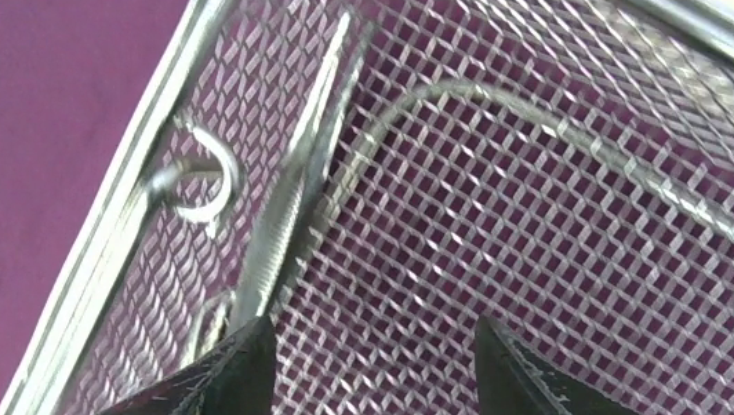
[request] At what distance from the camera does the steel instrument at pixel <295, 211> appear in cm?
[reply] 17
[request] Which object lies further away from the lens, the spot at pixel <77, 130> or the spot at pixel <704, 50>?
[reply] spot at pixel <77, 130>
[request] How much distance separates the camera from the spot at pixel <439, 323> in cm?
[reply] 17
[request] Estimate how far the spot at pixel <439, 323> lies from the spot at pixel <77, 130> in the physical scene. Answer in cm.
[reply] 13
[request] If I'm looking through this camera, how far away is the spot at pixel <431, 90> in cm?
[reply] 16
